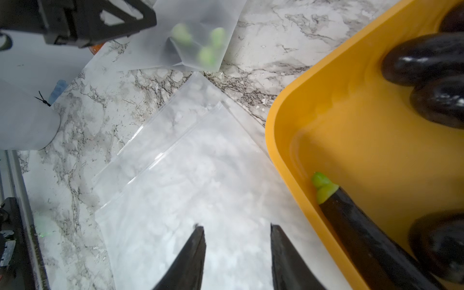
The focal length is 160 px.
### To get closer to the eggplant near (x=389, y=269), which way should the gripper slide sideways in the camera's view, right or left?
right

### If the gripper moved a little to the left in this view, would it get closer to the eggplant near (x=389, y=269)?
no

